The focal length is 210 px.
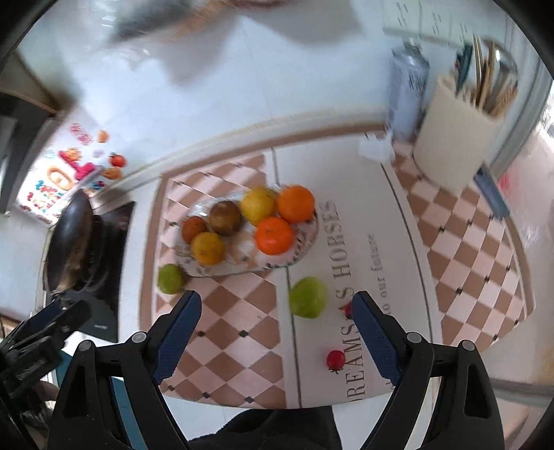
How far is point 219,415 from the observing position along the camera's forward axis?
88.0 centimetres

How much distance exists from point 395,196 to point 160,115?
533mm

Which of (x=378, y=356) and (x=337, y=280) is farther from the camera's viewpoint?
(x=337, y=280)

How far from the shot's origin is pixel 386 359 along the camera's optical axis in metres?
0.066

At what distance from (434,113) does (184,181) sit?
1.900 ft

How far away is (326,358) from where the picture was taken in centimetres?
28.2

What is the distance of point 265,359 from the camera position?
301 mm

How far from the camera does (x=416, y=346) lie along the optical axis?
61 mm

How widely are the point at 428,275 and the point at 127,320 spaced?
0.629 meters

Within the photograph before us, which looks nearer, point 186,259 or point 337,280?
point 337,280

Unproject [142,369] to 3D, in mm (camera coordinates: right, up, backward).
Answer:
(-45, -46, -52)

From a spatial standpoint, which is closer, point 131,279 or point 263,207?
point 263,207

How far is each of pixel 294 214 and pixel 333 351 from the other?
0.721ft

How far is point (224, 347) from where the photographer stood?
12.68 inches

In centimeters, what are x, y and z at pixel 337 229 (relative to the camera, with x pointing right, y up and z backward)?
(11.0, 1.0, -36.3)

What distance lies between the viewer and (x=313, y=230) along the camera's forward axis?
1.131 ft

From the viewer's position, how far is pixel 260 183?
44.2cm

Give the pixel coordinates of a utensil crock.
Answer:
[454,152]
